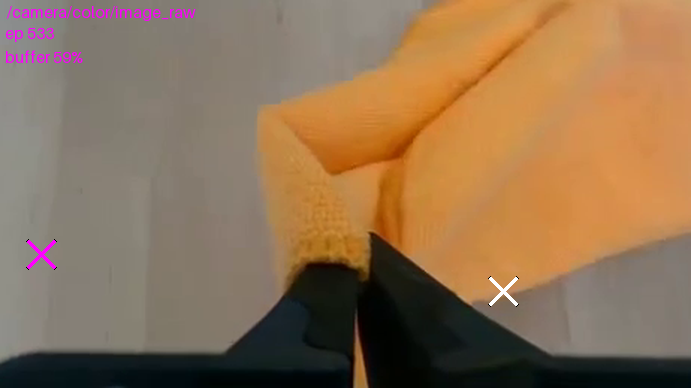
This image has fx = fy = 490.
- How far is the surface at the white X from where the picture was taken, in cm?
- The surface at the white X sits about 20.7 cm away.
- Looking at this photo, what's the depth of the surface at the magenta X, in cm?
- It's roughly 22.0 cm from the lens.
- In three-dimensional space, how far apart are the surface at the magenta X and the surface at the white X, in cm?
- Around 21.0 cm, point to point.
